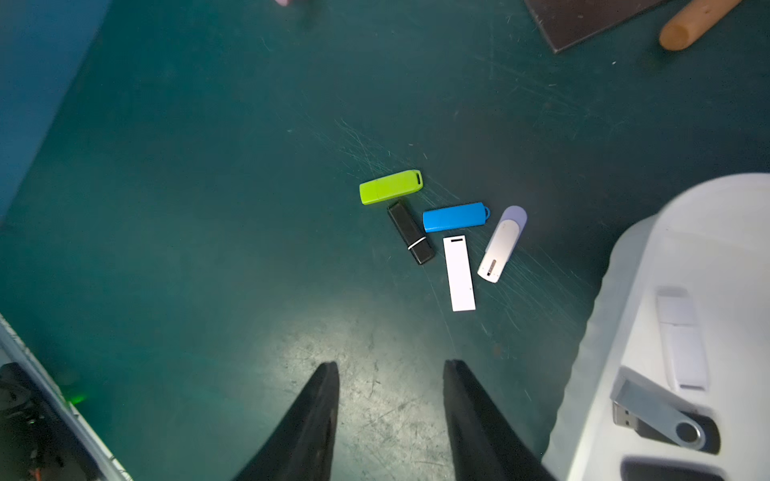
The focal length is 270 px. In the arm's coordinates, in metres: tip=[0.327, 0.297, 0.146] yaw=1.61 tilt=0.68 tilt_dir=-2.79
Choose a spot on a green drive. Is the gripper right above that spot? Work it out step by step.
Green drive: at (391, 186)
Spot straight below the gripper: (423, 326)
Gap right in the image ≈ -0.027 m
Gap up in the image ≈ 0.114 m
Image right, in the arm's axes = (cos(yaw), sin(yaw)) = (cos(1.61), sin(1.61)) = (-0.039, 0.999)
Image up, in the arm's axes = (-sin(yaw), cos(yaw)) = (-0.999, -0.039)
Move = gap right × image right + gap up × image up = -0.027 × (-0.039, 0.999) + 0.114 × (-0.999, -0.039) = (-0.113, -0.031) m
Target = tip + move = (0.327, 0.297) + (-0.113, -0.031) = (0.214, 0.266) m
Distance to move = √((-0.113)² + (-0.031)²) = 0.117 m
Lined up (within 0.02 m)? 0.117 ≥ 0.02, so no
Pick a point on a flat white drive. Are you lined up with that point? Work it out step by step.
Flat white drive: at (458, 273)
Spot straight below the gripper: (423, 326)
Gap right in the image ≈ 0.030 m
Gap up in the image ≈ 0.043 m
Image right, in the arm's axes = (cos(yaw), sin(yaw)) = (cos(1.61), sin(1.61)) = (-0.039, 0.999)
Image up, in the arm's axes = (-sin(yaw), cos(yaw)) = (-0.999, -0.039)
Move = gap right × image right + gap up × image up = 0.030 × (-0.039, 0.999) + 0.043 × (-0.999, -0.039) = (-0.044, 0.028) m
Target = tip + move = (0.327, 0.297) + (-0.044, 0.028) = (0.283, 0.325) m
Distance to move = √((-0.044)² + 0.028²) = 0.052 m
Lined up (within 0.02 m)? 0.052 ≥ 0.02, so no
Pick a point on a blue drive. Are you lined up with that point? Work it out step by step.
Blue drive: at (455, 217)
Spot straight below the gripper: (423, 326)
Gap right in the image ≈ 0.029 m
Gap up in the image ≈ 0.087 m
Image right, in the arm's axes = (cos(yaw), sin(yaw)) = (cos(1.61), sin(1.61)) = (-0.039, 0.999)
Image up, in the arm's axes = (-sin(yaw), cos(yaw)) = (-0.999, -0.039)
Move = gap right × image right + gap up × image up = 0.029 × (-0.039, 0.999) + 0.087 × (-0.999, -0.039) = (-0.088, 0.026) m
Target = tip + move = (0.327, 0.297) + (-0.088, 0.026) = (0.239, 0.323) m
Distance to move = √((-0.088)² + 0.026²) = 0.092 m
Lined up (within 0.02 m)? 0.092 ≥ 0.02, so no
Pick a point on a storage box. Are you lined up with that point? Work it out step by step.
Storage box: at (617, 292)
Spot straight below the gripper: (423, 326)
Gap right in the image ≈ 0.119 m
Gap up in the image ≈ 0.030 m
Image right, in the arm's axes = (cos(yaw), sin(yaw)) = (cos(1.61), sin(1.61)) = (-0.039, 0.999)
Image up, in the arm's axes = (-sin(yaw), cos(yaw)) = (-0.999, -0.039)
Move = gap right × image right + gap up × image up = 0.119 × (-0.039, 0.999) + 0.030 × (-0.999, -0.039) = (-0.035, 0.118) m
Target = tip + move = (0.327, 0.297) + (-0.035, 0.118) = (0.292, 0.415) m
Distance to move = √((-0.035)² + 0.118²) = 0.123 m
Lined up (within 0.02 m)? 0.123 ≥ 0.02, so no
